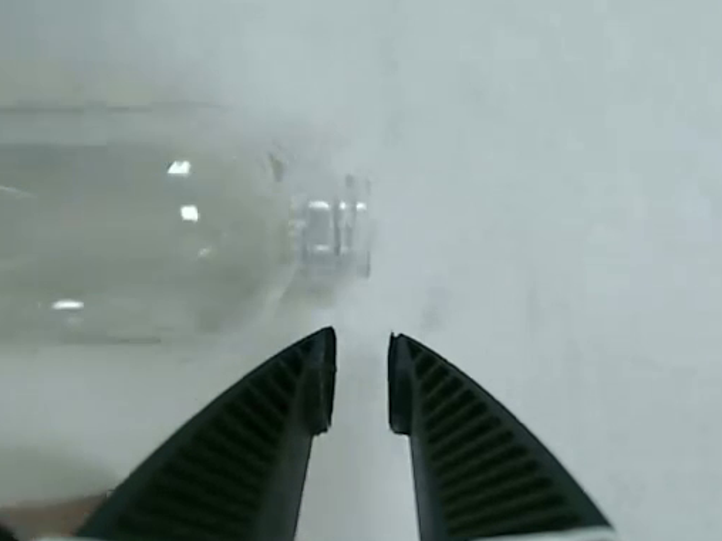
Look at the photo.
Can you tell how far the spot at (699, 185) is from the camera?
144mm.
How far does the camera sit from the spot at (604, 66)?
137mm.
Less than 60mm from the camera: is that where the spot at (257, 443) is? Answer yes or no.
No.
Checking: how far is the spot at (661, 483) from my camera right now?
172mm.
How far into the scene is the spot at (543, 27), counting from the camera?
135mm.
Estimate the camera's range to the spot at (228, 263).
156mm.
